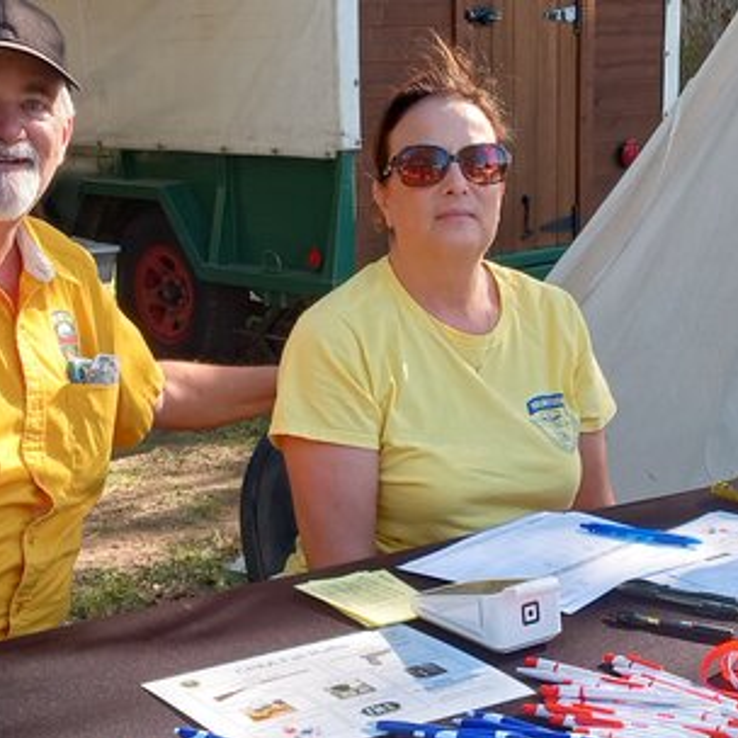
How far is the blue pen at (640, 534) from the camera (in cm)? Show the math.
Edge pixels: (579, 525), (698, 545)
Real span across the line of sight ≈ 17.6 cm
Apparent span = √((698 - 579)² + (545 - 525)²) = 121 px
Focal length ≈ 1570 px
Depth = focal length × real span / apparent span = 1570 × 17.6 / 121 = 228.4 cm
